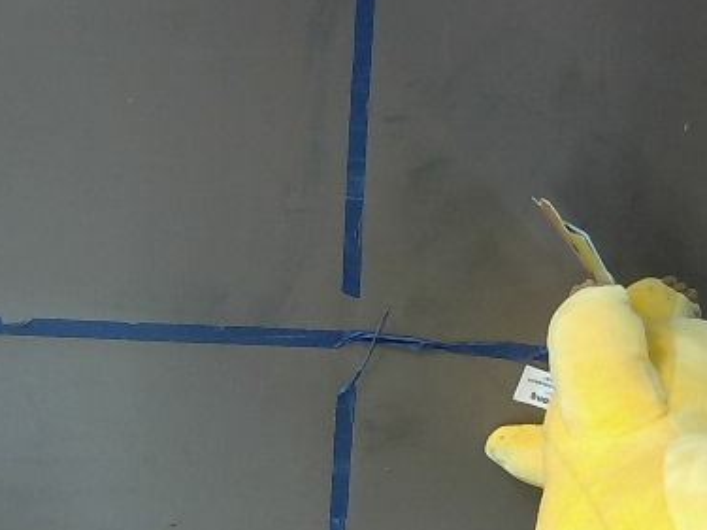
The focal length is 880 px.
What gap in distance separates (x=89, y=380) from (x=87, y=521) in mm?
79

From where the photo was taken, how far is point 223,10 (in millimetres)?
466

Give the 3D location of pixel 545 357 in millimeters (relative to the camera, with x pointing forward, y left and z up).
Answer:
(480, -104, -50)

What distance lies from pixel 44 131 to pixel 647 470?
337 mm

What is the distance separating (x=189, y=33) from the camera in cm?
46.5

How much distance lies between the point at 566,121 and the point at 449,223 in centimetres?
8.1

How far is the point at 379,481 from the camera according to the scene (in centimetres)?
47.7

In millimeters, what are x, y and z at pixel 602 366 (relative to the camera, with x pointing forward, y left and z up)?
(349, -97, -40)

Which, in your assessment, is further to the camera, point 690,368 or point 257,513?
point 257,513

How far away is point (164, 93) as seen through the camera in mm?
465

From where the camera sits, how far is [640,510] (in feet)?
1.019

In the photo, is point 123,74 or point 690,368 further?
point 123,74

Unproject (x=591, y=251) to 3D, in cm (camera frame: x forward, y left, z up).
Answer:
(46.4, -12.2, 0.6)

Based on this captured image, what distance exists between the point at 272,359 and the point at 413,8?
0.200 metres

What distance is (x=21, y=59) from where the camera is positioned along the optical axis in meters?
0.459

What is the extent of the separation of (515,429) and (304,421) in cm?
11.2

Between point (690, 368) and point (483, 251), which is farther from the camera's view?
point (483, 251)

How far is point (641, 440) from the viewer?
0.331 metres

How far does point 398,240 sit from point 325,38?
11.3 cm

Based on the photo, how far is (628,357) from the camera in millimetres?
348

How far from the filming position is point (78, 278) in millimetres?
463
